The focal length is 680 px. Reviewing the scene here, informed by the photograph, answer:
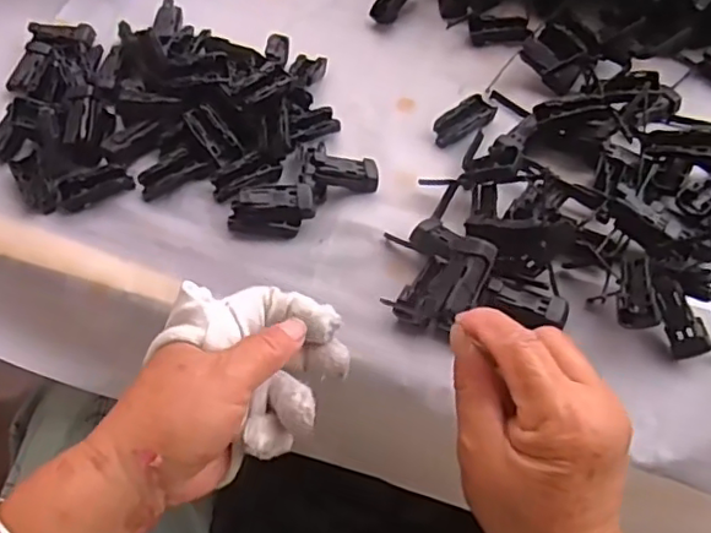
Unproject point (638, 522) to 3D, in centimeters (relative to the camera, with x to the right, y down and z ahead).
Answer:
(15.8, 14.3, 38.7)

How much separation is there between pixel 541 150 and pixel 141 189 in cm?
27.9

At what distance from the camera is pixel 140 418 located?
304mm

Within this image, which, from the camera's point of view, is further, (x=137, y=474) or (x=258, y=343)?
(x=258, y=343)

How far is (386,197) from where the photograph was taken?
0.457 meters

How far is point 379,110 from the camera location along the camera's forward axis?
49.7 centimetres

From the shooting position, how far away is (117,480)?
0.294 meters

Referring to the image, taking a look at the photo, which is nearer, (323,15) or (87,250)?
(87,250)

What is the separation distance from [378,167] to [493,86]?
0.113 m

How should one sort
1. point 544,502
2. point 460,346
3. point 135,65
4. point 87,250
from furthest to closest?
point 135,65
point 87,250
point 460,346
point 544,502

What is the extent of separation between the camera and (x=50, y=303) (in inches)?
17.59

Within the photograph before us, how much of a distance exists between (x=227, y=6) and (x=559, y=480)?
444 mm

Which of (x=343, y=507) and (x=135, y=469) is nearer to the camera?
(x=135, y=469)

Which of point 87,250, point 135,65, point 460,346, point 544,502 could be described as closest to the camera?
point 544,502

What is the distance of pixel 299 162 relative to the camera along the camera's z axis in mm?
466

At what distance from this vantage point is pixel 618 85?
1.552ft

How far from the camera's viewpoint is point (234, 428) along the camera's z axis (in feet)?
1.039

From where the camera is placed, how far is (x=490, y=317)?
1.015 ft

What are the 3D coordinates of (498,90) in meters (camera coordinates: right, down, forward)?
(0.105, -0.129, 0.499)

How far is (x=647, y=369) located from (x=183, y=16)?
0.426 meters

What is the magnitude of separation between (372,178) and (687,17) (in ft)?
0.883

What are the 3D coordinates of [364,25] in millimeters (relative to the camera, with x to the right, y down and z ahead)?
(7, -193, 543)

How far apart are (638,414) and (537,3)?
0.333m
